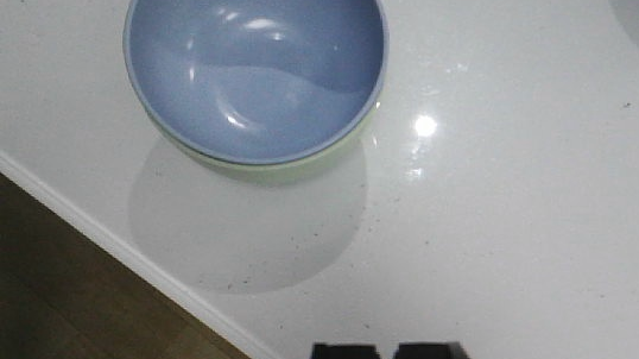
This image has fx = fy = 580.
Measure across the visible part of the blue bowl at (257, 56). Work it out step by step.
Real size ≈ 13.1 cm
Edge pixels: (126, 61), (385, 61)
Size in pixels = 385 - 126 = 259 px
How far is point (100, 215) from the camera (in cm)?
34.5
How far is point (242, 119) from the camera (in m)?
0.35
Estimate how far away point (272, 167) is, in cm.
29.4
